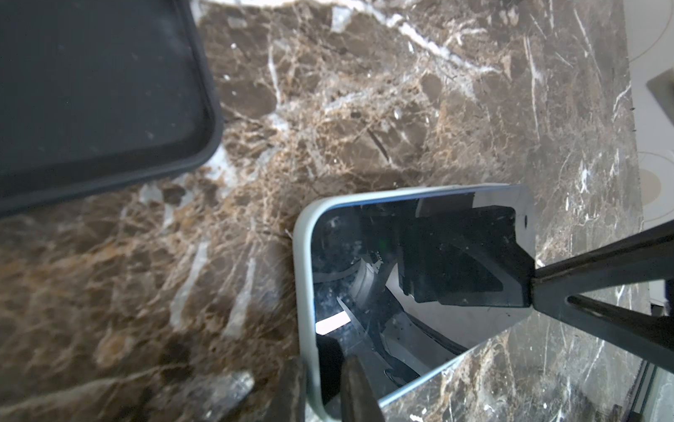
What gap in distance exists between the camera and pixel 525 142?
20.5cm

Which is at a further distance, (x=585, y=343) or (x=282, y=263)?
(x=585, y=343)

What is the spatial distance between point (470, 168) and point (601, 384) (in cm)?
28.8

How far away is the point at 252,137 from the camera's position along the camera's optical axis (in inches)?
3.57

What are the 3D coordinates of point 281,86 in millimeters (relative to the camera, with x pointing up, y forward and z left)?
(40, 97, 20)

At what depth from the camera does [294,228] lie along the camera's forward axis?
9.4cm

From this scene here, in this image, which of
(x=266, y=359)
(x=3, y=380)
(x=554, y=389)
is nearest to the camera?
(x=3, y=380)

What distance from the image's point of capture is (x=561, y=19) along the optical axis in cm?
25.0

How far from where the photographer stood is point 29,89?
59 millimetres

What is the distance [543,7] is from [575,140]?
0.108m

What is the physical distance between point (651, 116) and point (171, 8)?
60.8 cm

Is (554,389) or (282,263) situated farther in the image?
(554,389)

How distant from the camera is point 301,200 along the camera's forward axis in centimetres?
10.0

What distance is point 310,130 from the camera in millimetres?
103

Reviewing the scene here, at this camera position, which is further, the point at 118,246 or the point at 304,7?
the point at 304,7

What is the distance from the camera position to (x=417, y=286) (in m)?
0.117

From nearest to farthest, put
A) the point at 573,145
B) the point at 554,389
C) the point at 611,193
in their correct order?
the point at 554,389 → the point at 573,145 → the point at 611,193

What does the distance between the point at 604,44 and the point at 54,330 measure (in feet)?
1.561

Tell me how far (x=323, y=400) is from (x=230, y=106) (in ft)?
0.306

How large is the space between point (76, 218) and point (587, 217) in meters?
0.363

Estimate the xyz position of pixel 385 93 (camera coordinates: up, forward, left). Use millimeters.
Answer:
(49, 126, -21)

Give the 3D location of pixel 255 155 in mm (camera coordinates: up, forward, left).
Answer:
(17, 91, 27)

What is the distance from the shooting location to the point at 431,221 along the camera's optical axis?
12.2cm
